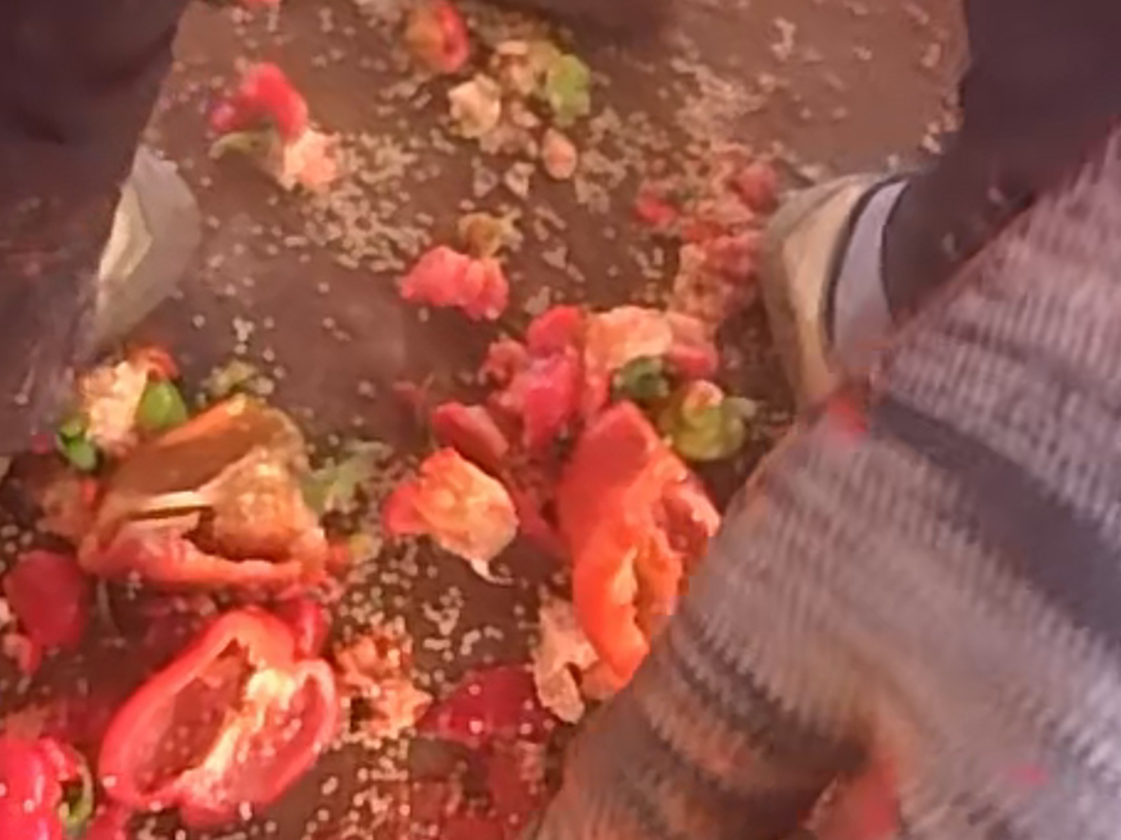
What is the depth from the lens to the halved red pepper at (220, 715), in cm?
63.7
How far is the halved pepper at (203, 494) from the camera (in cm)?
64.3
